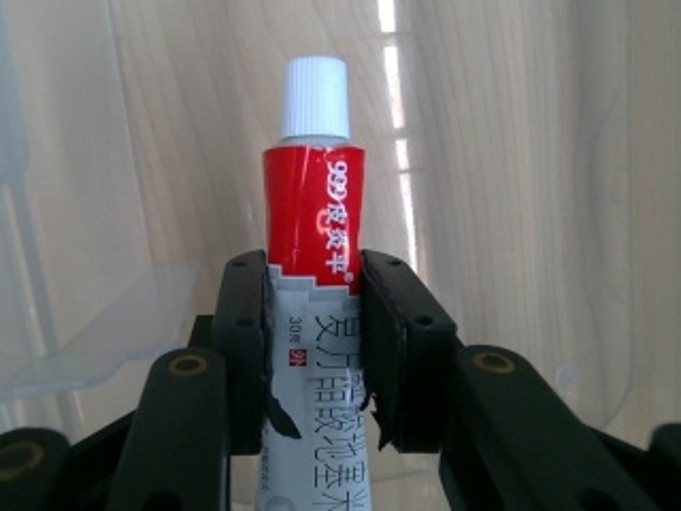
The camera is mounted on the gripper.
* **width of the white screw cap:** 0.5 in
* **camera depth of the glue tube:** 3.4 in
